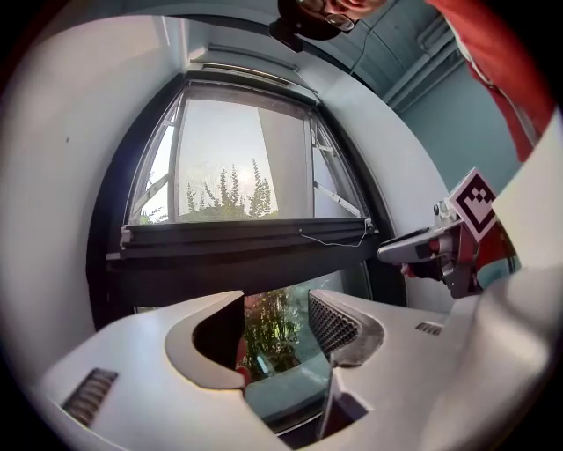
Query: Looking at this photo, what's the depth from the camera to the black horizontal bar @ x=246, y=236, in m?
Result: 0.232 m or so.
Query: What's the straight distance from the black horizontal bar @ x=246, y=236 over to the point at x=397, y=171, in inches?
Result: 21.8 in or so.
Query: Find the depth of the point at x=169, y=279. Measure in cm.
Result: I'd say 16.5 cm.
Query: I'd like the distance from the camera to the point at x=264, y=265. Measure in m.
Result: Its depth is about 0.235 m.
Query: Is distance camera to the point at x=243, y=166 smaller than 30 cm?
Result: No.
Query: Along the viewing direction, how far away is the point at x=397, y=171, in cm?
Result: About 37.7 cm.
